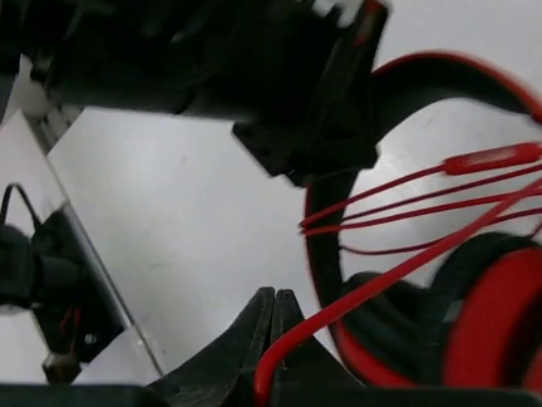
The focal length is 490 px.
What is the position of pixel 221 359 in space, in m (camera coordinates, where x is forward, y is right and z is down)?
(0.088, -0.009, 0.028)

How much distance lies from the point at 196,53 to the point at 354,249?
0.307 m

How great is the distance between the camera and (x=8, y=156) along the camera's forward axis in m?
0.733

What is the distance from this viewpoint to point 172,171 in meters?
0.586

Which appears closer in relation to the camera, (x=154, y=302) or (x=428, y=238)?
(x=428, y=238)

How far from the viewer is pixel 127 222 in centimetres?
60.1

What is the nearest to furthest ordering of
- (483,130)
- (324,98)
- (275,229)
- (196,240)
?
(324,98) → (483,130) → (275,229) → (196,240)

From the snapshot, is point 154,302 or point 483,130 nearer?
point 483,130

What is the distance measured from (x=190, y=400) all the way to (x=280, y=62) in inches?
6.79

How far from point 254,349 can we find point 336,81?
6.58 inches

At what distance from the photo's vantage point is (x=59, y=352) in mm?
600

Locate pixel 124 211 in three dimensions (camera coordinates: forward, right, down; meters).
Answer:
(0.607, -0.177, 0.011)

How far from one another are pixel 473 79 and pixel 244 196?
0.317 meters

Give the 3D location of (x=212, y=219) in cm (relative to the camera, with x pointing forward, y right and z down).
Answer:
(54.1, -6.3, 1.8)

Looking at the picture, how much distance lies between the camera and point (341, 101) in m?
0.249

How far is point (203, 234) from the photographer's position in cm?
54.2

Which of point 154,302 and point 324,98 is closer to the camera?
point 324,98

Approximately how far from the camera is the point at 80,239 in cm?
62.2

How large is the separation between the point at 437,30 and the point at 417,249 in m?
0.210

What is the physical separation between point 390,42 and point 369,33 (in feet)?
0.929

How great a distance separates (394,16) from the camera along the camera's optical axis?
19.42 inches

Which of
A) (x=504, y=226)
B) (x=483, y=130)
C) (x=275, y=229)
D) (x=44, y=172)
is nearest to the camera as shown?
(x=504, y=226)

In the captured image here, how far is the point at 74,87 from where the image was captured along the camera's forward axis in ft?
0.581
